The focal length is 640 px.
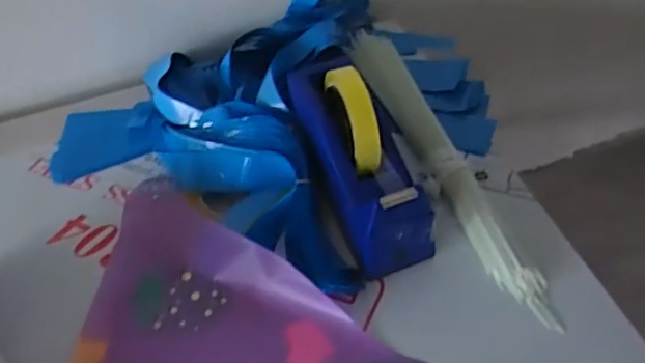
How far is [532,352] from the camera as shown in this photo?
60.2cm

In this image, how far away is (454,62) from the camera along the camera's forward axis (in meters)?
0.767

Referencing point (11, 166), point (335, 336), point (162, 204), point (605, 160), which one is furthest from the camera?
point (605, 160)

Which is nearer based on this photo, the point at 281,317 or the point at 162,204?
the point at 281,317

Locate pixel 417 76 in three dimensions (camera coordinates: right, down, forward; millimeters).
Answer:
(114, -126, 764)

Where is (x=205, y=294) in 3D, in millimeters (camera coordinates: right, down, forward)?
(-108, 104, 588)

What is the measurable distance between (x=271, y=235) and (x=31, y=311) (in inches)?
9.01

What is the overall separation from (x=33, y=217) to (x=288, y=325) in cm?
29.7

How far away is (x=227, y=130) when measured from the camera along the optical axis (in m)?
0.657

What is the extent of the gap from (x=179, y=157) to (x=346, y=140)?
18.5 cm

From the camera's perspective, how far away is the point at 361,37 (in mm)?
802

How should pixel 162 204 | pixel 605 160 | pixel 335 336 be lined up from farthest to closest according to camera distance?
1. pixel 605 160
2. pixel 162 204
3. pixel 335 336

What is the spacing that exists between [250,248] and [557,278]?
0.284 metres

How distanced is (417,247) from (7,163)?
0.458 meters

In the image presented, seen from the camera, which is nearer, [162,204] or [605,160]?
[162,204]

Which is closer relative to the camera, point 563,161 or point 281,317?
point 281,317

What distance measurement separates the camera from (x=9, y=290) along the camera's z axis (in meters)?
0.596

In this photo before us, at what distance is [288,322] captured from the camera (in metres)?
0.559

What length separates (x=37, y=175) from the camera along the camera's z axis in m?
0.694

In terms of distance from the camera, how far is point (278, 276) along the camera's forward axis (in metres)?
0.570

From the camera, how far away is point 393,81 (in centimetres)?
74.5

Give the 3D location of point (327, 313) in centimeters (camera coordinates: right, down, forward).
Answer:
(0.4, 11.5, 55.5)

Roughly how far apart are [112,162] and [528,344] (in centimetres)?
47.4
